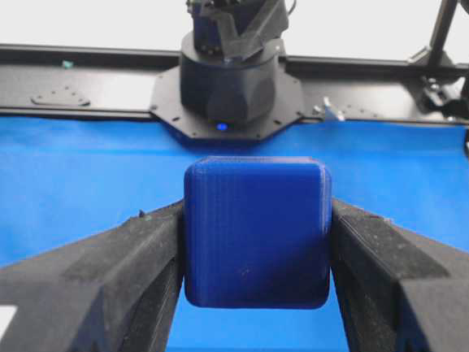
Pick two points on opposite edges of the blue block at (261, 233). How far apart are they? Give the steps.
Real size ≈ 4.0 cm
Edge pixels: (183, 233), (328, 233)
Apparent size = 328 - 183 = 145 px
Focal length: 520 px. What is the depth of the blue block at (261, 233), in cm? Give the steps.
Distance = focal length * real size / apparent size = 520 * 4.0 / 145 = 14.3 cm
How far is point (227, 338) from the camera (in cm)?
45.1
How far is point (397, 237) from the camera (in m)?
0.118
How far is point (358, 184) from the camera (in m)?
0.613
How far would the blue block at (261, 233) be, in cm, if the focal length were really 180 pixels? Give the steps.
Distance = focal length * real size / apparent size = 180 * 4.0 / 145 = 5.0 cm
